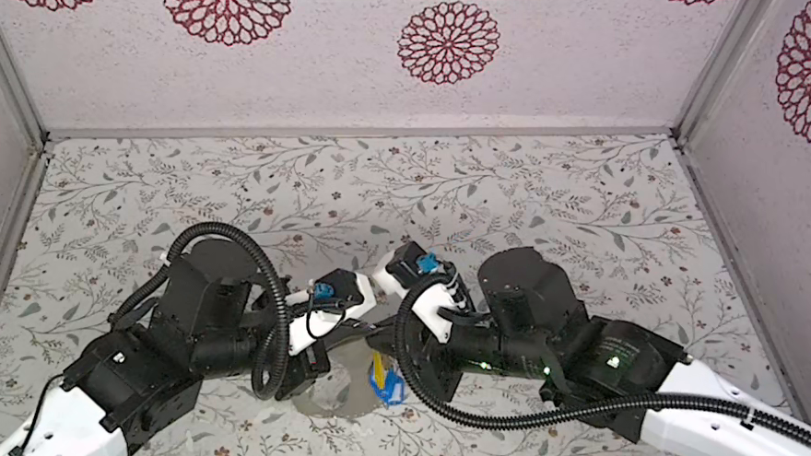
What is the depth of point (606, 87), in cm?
122.1
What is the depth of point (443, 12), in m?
1.10
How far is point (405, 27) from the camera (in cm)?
112.4
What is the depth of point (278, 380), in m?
0.64
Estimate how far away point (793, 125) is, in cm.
100.8
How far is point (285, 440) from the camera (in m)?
0.89
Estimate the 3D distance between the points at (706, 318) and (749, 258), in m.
0.19
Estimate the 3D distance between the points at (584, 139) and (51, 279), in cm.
93.5
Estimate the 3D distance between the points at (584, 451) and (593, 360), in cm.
40.8
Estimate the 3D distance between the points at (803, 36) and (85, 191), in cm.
113.3
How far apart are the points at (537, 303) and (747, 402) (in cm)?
15.8
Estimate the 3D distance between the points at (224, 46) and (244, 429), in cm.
61.3
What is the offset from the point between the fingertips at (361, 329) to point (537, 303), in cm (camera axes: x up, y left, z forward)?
5.0, -13.3, -15.7
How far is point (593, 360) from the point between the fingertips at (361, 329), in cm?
23.9
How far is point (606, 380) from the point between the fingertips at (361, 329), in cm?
25.3
